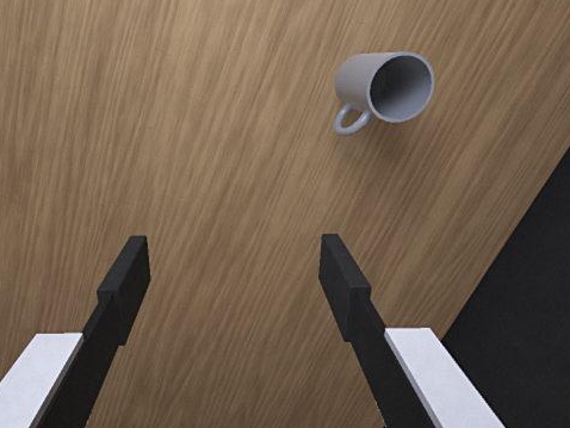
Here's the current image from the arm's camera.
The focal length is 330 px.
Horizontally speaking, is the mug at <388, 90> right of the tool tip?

yes

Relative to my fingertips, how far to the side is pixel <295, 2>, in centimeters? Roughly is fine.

right: 7 centimeters

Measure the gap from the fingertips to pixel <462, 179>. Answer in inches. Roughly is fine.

about 17 inches

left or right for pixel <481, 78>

right

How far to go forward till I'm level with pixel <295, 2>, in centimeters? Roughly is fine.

about 28 centimeters

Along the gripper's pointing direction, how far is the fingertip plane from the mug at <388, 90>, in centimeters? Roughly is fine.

about 27 centimeters

